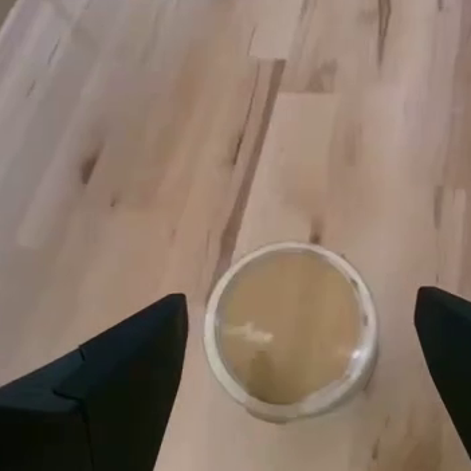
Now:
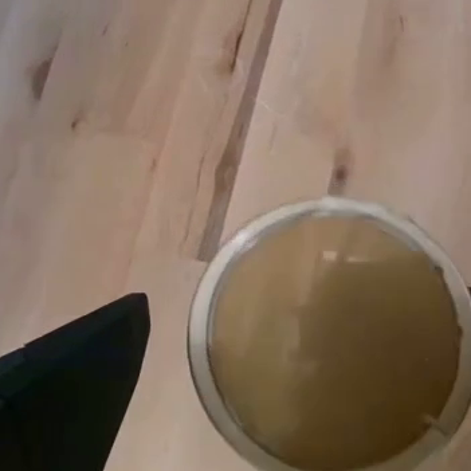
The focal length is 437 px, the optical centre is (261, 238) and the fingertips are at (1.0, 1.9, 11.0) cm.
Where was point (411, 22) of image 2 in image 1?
[367, 130]
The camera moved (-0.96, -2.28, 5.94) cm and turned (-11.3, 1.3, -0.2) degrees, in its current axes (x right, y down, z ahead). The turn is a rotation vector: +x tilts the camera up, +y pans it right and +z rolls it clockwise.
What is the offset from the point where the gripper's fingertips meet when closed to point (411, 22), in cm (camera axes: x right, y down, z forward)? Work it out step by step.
Same point in image 1: (367, 130)
Lens distortion: small
With the camera's turn undone = (367, 130) rotated by (11.3, -1.3, 0.2) degrees = (364, 34)
Shift in x = 364 - 411 = -47 px
Pixels from centre = 364 - 261 = 103 px
Depth = (focal length * move right - pixels from centre * move ahead) / shift = (437 * (-0.96) - 103 * 5.94) / (-47) = (-419.52 - 611.82) / (-47) = -1031.34 / (-47) = 21.9 cm
Right of the camera ≈ 7.6 cm
Down from the camera ≈ -11.0 cm
From the fingertips = (right, down, depth) - fingertips = (7.6, -11.0, 21.9) - (1.0, 1.9, 11.0) = (6.6, -12.9, 10.9) cm
If I closed now, would that point be between the fingertips? no
